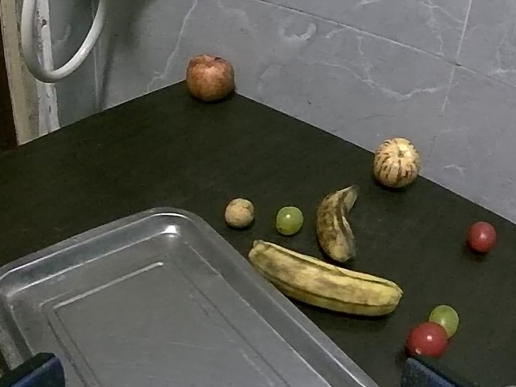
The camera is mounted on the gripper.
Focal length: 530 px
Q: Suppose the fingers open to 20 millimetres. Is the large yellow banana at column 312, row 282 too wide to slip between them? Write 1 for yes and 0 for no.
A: 1
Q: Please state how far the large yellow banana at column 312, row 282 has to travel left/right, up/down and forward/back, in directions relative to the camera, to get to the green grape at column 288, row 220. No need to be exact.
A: 11 millimetres to the left, 49 millimetres up and 76 millimetres forward
